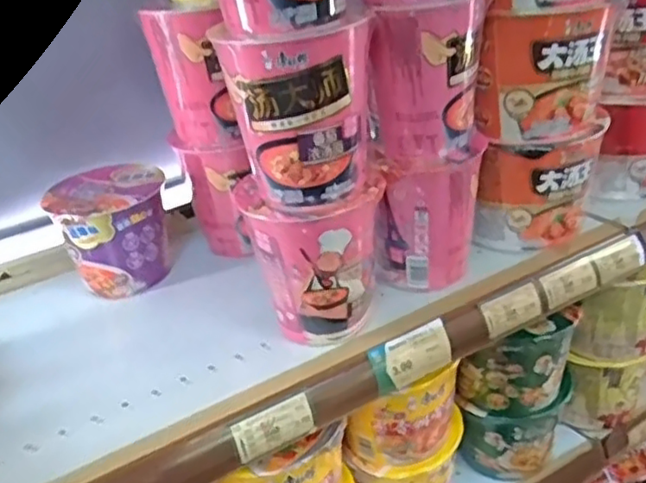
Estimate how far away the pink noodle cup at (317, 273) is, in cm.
53.4
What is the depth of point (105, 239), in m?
0.59
